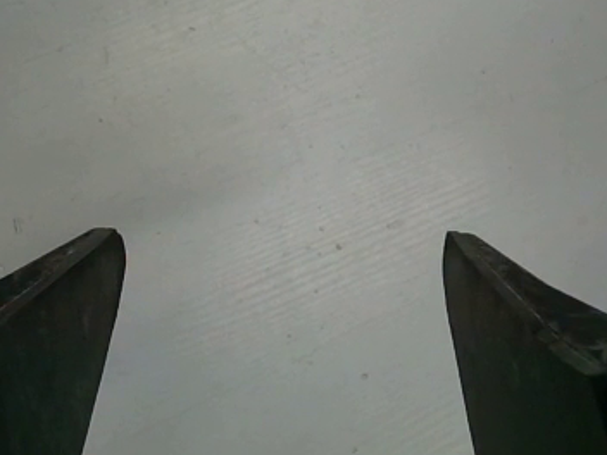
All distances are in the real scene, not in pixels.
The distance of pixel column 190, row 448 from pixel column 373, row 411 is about ninety millimetres.
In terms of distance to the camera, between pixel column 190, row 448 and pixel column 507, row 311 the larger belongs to pixel column 190, row 448.
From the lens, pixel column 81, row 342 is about one hundred twenty-seven millimetres away.
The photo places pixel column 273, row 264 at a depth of three hundred twenty millimetres.
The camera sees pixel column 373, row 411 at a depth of three hundred forty-one millimetres.
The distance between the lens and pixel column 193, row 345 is three hundred eighteen millimetres.
